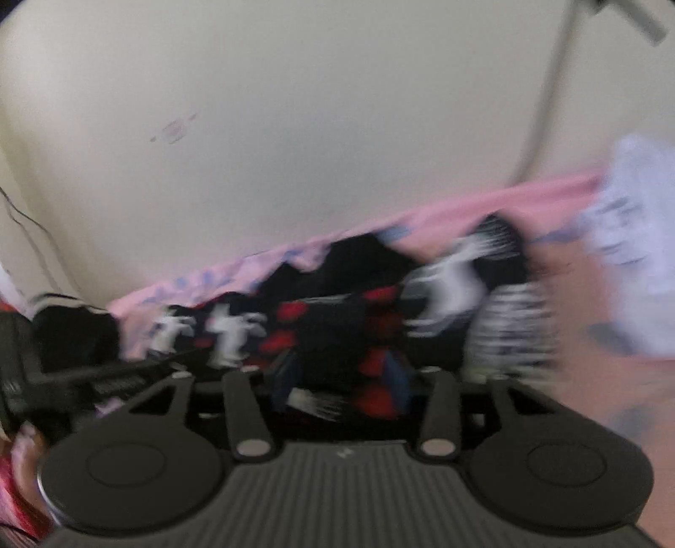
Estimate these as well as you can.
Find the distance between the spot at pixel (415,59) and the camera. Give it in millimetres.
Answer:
262
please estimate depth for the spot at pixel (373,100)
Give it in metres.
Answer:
0.301
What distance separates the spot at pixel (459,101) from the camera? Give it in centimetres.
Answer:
28.0
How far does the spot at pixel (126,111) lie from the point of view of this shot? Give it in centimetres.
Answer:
34.3
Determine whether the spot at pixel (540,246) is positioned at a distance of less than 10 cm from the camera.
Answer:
Nope
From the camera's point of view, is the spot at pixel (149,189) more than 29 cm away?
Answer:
Yep
